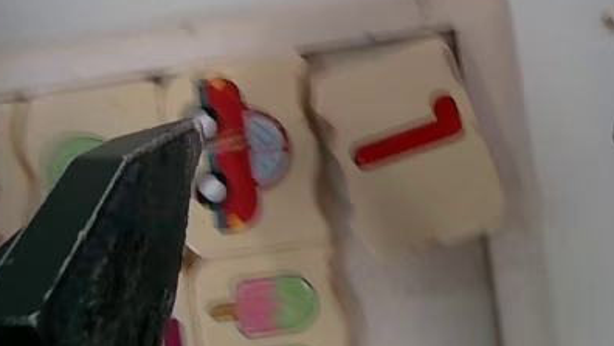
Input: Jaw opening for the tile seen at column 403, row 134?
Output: To grasp the tile seen at column 403, row 134, the gripper must open about 26 mm.
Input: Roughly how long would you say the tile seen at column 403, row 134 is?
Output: The longest side of the tile seen at column 403, row 134 is approximately 37 mm.
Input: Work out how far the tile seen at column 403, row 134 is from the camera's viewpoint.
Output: The camera depth at the tile seen at column 403, row 134 is 111 mm.
